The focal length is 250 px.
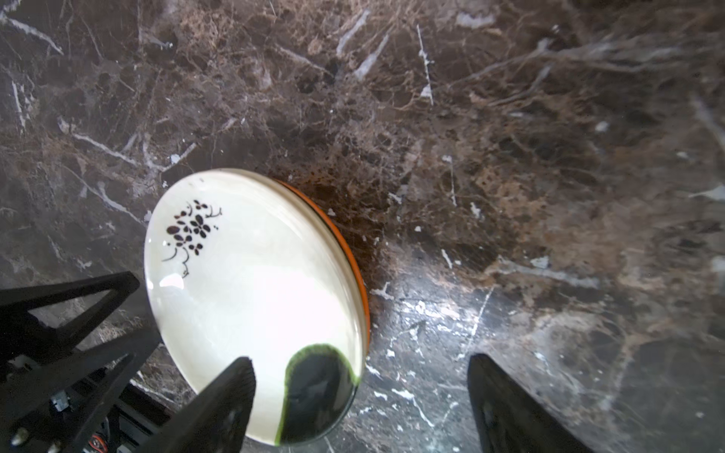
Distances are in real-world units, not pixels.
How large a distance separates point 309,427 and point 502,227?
143mm

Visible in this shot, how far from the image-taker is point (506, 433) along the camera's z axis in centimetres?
7.4

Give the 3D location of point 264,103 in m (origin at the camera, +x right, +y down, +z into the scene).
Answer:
(-0.059, -0.069, 0.155)

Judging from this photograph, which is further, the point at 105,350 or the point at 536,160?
the point at 105,350

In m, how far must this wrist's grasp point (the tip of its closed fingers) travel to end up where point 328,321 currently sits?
0.042

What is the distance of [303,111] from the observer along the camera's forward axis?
14.7 centimetres

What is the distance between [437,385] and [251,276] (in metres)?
0.126

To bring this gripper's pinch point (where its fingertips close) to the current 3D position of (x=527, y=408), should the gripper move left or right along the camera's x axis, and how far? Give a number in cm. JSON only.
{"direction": "right", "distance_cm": 4.5}

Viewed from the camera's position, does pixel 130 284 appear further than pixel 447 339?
Yes

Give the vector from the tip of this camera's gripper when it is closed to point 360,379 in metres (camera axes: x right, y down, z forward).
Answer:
(0.000, 0.018, 0.026)

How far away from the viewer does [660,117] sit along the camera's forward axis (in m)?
0.098

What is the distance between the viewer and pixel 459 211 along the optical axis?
128mm

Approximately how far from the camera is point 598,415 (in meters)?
0.123

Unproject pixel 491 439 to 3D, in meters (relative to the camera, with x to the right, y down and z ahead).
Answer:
(0.041, 0.064, 0.080)

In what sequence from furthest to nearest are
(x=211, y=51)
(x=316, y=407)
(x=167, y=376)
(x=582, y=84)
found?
(x=167, y=376) > (x=211, y=51) > (x=316, y=407) > (x=582, y=84)

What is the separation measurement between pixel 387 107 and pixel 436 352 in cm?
12.9

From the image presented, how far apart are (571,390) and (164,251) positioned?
0.238 metres

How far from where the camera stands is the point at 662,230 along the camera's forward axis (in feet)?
0.340

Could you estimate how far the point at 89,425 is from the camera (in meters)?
0.151

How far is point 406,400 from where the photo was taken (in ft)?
0.515

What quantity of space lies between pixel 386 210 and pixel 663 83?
0.119 metres

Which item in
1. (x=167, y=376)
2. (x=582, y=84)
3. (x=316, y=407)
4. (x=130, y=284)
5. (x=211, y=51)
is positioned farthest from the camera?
(x=167, y=376)

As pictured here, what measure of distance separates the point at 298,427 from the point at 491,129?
0.180m

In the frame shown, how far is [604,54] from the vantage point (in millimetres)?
100

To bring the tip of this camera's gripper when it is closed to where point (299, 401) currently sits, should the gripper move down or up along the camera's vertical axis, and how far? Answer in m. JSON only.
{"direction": "down", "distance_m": 0.047}

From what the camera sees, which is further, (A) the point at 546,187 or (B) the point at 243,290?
(B) the point at 243,290

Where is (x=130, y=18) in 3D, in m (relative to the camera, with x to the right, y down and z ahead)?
(-0.164, -0.136, 0.179)
